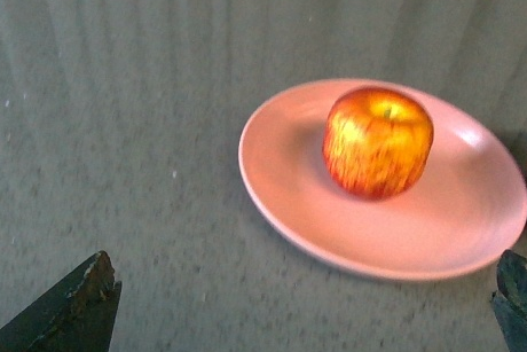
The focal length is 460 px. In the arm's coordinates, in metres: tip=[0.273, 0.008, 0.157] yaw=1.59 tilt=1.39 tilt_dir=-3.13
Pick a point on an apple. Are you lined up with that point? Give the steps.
Apple: pixel (377, 140)
Going straight down, the gripper lands: below the image
Error right in the image ≈ 0.068 m
Error up in the image ≈ 0.153 m
Image right, in the arm's axes = (cos(yaw), sin(yaw)) = (cos(1.59), sin(1.59)) = (-0.019, 1.000)
Image up, in the arm's axes = (-sin(yaw), cos(yaw)) = (-1.000, -0.019)
Move = error right · image right + error up · image up = 0.068 · (-0.019, 1.000) + 0.153 · (-1.000, -0.019) = (-0.154, 0.065) m
Target = tip + move = (0.273, 0.008) + (-0.154, 0.065) = (0.119, 0.073) m
Distance to move = √((-0.154)² + 0.065²) = 0.167 m
Lined up (within 0.02 m)? 0.167 ≥ 0.02, so no
